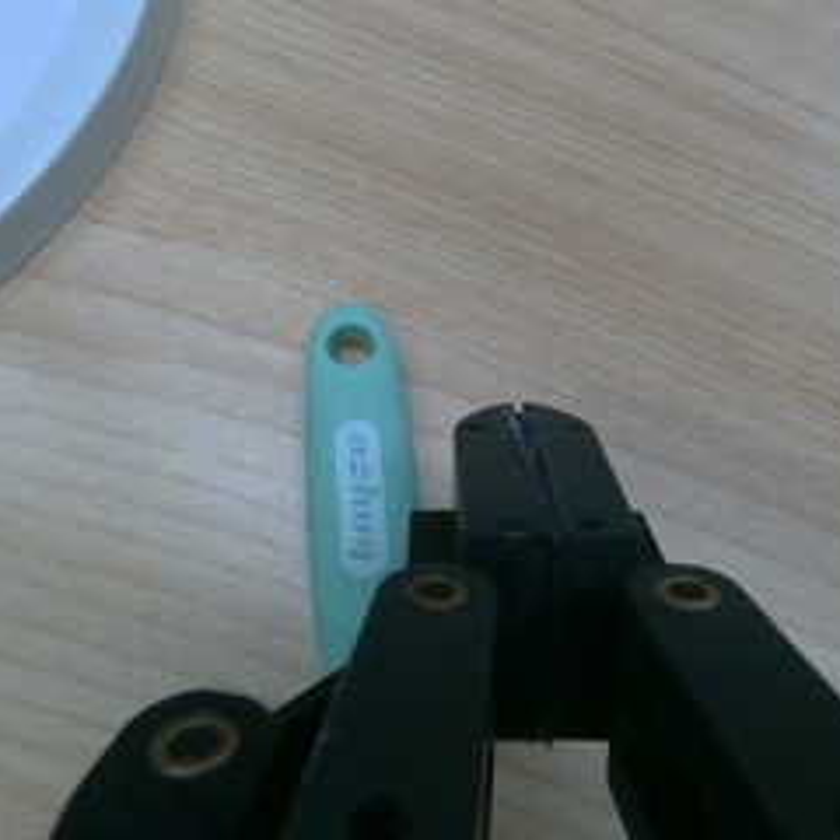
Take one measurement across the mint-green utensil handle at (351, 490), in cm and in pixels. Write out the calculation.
Actual size ≈ 1.7 cm
Opposite edges: (306, 490), (414, 490)
Size in the image = 414 - 306 = 108 px
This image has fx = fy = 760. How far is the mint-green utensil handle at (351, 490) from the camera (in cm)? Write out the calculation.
Depth = focal length · actual size / size in the image = 760 · 1.7 / 108 = 12.0 cm
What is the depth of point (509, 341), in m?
0.139
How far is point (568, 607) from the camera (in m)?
0.077
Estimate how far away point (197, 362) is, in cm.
13.3
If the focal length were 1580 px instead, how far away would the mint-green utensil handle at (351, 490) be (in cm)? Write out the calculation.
Depth = focal length · actual size / size in the image = 1580 · 1.7 / 108 = 24.9 cm
